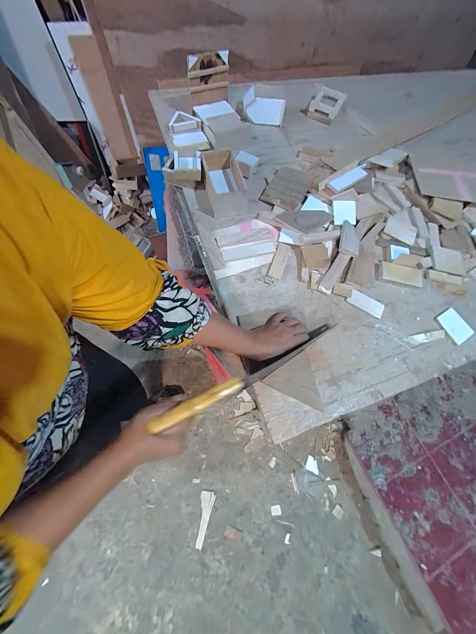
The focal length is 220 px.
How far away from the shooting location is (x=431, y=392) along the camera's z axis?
1.050m

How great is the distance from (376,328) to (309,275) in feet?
0.640

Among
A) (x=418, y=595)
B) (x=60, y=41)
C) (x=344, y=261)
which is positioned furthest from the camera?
(x=60, y=41)

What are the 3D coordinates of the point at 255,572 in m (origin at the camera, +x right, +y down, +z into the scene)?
(0.067, 0.982, 0.851)

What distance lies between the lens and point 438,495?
0.885 meters

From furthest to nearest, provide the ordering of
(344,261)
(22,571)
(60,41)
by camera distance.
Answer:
(60,41) > (344,261) > (22,571)

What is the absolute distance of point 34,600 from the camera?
77.4 centimetres

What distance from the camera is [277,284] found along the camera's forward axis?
0.534 meters

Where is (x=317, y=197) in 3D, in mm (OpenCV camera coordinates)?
(223, -335, 625)

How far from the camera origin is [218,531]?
0.885m

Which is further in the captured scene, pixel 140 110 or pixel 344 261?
pixel 140 110

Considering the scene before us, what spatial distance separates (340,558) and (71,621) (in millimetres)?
994

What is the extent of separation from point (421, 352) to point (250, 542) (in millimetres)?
966

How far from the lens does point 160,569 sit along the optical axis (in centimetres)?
83.8

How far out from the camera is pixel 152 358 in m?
1.140

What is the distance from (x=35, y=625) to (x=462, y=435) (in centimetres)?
177.3

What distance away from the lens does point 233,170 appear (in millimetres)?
610

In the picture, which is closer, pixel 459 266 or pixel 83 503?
pixel 83 503

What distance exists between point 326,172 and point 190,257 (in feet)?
1.485

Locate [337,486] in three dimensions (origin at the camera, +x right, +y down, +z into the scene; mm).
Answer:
(437, 741, 970)

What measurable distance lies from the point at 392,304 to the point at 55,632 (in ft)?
4.974

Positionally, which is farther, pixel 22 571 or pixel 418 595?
pixel 418 595

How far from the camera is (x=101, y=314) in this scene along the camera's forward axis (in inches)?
10.22
